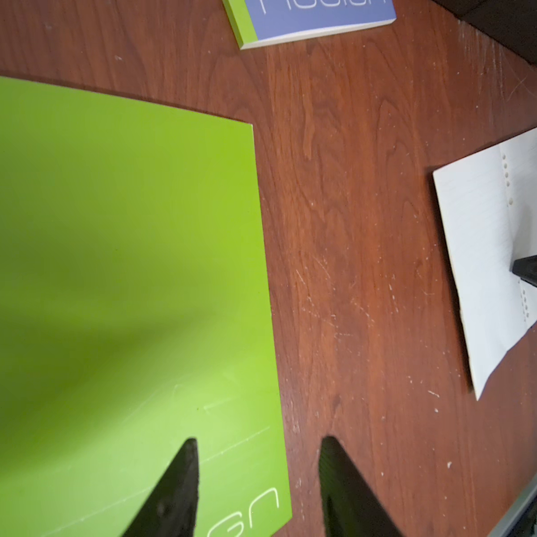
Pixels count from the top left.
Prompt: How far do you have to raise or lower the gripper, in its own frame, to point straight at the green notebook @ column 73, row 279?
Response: up by 31 mm

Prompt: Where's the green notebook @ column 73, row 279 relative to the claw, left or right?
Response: left

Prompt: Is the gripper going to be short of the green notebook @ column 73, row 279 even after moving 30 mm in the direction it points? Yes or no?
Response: yes

